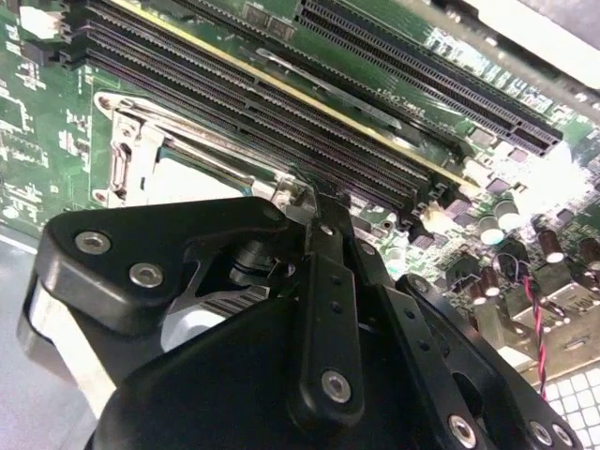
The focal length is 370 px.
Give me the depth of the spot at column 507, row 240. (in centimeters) 15.3 cm.
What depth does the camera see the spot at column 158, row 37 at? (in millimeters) 124 mm.
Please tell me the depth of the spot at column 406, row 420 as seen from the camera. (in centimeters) 7.0 cm.
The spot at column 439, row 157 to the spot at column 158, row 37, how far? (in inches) 4.1 in.
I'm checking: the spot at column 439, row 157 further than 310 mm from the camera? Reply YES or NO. NO.
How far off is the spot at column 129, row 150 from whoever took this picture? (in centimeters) 15.7 cm.
